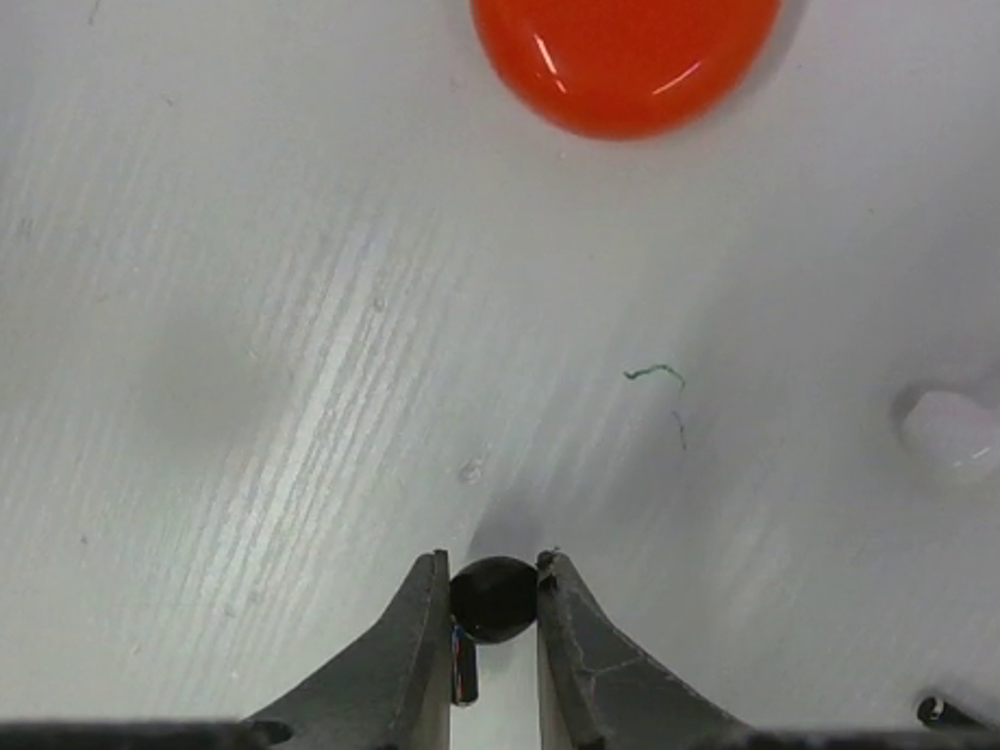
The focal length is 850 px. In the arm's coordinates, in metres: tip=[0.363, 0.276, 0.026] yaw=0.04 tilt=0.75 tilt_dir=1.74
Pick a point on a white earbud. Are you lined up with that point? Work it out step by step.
White earbud: pixel (966, 440)
Spot straight below the gripper: (498, 570)
Gap right in the image ≈ 0.078 m
Gap up in the image ≈ 0.023 m
Image right, in the arm's axes = (cos(yaw), sin(yaw)) = (cos(0.04), sin(0.04)) = (0.999, 0.040)
Image up, in the arm's axes = (-sin(yaw), cos(yaw)) = (-0.040, 0.999)
Move = gap right * image right + gap up * image up = 0.078 * (0.999, 0.040) + 0.023 * (-0.040, 0.999) = (0.077, 0.026) m
Goal = tip + move = (0.363, 0.276) + (0.077, 0.026) = (0.440, 0.302) m
Distance to move = sqrt(0.077^2 + 0.026^2) = 0.081 m
Lined up (within 0.02 m)? 0.081 >= 0.02, so no
